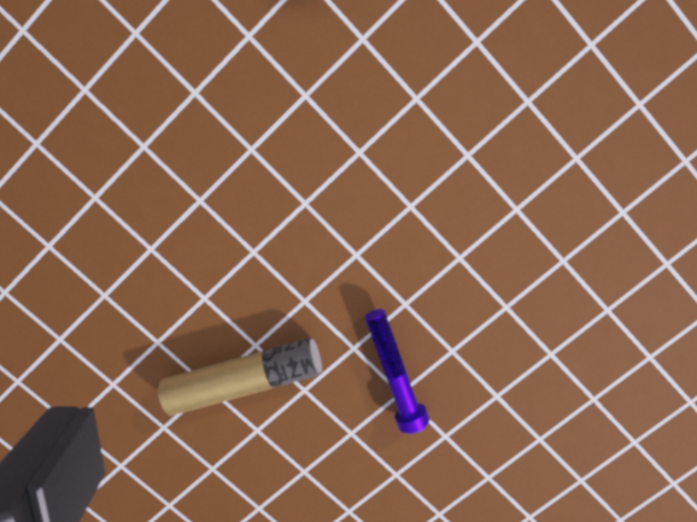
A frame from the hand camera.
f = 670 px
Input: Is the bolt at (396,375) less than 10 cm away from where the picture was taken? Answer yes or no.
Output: No.
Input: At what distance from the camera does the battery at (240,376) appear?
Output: 18.0 cm.
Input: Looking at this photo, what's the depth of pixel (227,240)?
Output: 17.8 cm.
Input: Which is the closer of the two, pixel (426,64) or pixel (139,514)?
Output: Pixel (426,64).
